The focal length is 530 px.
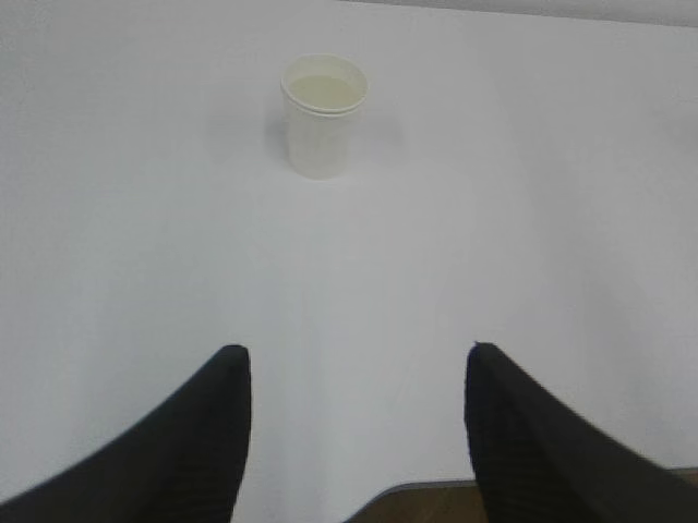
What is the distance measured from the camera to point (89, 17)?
58.1 centimetres

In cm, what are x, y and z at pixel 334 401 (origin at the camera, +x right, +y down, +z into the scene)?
(-1.0, 10.5, 35.8)

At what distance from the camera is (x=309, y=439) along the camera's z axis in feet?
1.118

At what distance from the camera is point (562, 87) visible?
1.984 feet

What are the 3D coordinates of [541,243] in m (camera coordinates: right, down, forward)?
(0.165, 0.000, 0.463)

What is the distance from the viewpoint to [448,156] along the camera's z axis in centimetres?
51.6

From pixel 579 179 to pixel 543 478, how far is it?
494 mm

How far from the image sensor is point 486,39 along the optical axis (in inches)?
25.45

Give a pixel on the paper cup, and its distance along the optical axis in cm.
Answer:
(324,116), 41.5 cm

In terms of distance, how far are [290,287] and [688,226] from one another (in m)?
0.369

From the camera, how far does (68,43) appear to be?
1.810 ft

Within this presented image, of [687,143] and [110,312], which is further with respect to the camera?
[687,143]

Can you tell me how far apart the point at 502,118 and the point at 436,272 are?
0.220 m

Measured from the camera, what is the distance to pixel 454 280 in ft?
1.407

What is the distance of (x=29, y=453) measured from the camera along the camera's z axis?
1.041ft

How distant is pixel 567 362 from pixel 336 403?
174mm

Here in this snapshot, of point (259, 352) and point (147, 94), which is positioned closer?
point (259, 352)
